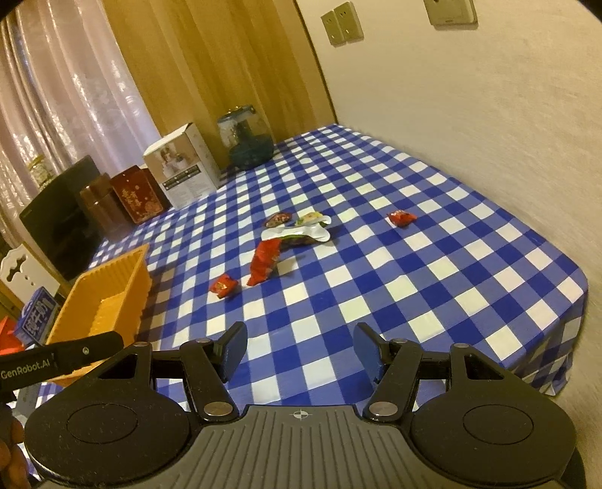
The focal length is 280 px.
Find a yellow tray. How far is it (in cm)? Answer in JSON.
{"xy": [107, 298], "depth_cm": 49.0}
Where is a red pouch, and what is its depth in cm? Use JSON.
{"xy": [266, 255], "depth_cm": 34.7}
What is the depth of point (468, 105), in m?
0.290
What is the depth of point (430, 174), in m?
0.429
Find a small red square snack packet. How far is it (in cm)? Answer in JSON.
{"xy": [400, 218], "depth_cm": 35.1}
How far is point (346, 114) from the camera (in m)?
0.723
